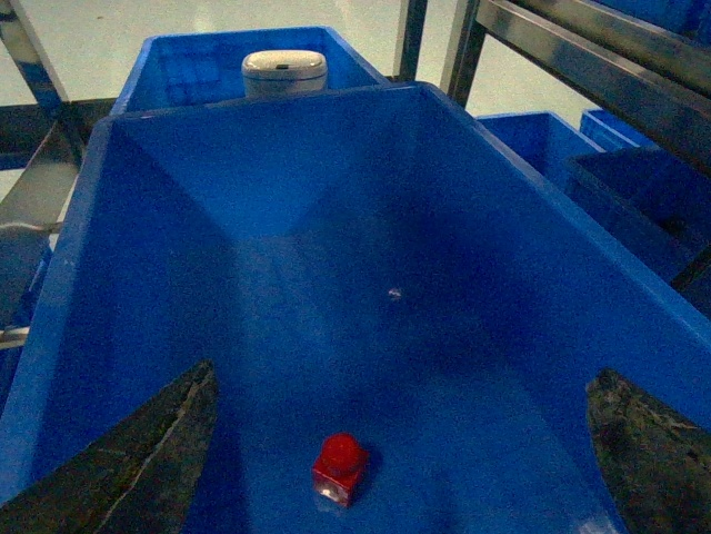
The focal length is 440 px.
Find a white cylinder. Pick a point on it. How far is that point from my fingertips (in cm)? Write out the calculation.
Where the fingertips would meet: at (403, 375), depth ≈ 10.1 cm
White cylinder: at (286, 72), depth ≈ 67.7 cm
Ahead = object depth - fingertip depth = 67.7 - 10.1 = 57.6 cm
Right of the fingertips ≈ -12.9 cm
Down from the fingertips ≈ -33.5 cm
Straight-line distance = sqrt(ahead^2 + right^2 + down^2) = sqrt(57.6^2 + (-12.9)^2 + (-33.5)^2) = 67.9 cm
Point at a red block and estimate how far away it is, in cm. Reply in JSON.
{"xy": [339, 471], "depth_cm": 29.8}
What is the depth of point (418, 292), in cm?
49.5
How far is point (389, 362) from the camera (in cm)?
42.5
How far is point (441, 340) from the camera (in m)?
0.44
